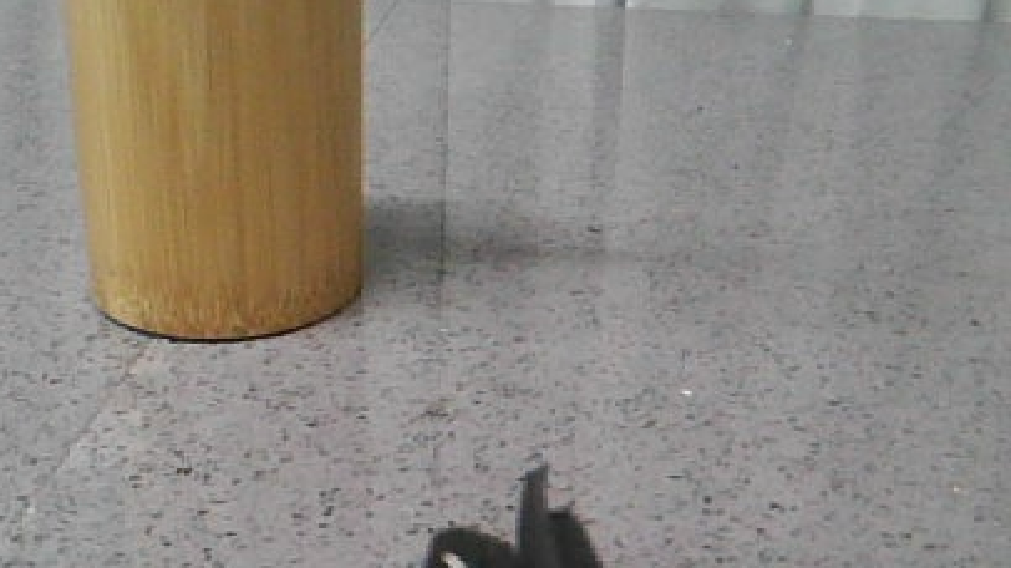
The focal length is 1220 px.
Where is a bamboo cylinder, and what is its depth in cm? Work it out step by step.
Location: (210, 75)
Opposite edges: (70, 80), (359, 78)
Apparent size = √((359 − 70)² + (80 − 78)²) = 289 px
Actual size ≈ 7.7 cm
Distance = focal length × actual size / apparent size = 1220 × 7.7 / 289 = 32.5 cm
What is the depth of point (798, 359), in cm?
34.2
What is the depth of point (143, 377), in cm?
32.3
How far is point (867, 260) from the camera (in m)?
0.41
